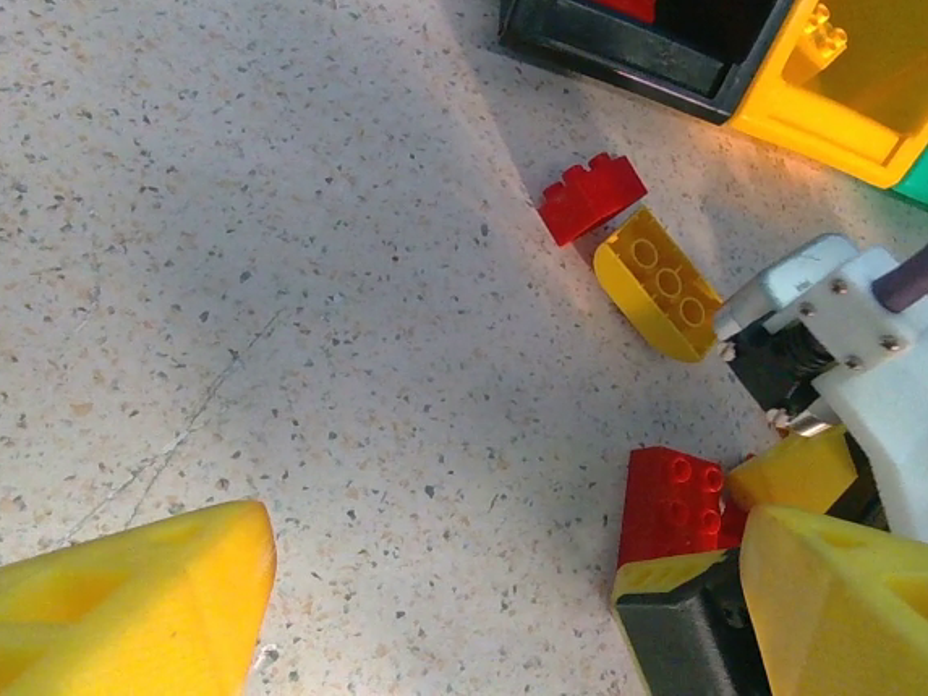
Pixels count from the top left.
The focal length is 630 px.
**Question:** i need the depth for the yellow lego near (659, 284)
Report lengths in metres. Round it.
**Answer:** 0.27 m.

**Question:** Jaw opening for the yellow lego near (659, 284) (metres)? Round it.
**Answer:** 0.04 m.

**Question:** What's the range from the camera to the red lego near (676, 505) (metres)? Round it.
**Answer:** 0.24 m.

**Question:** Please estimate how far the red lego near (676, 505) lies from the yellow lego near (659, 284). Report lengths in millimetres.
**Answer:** 92 mm.

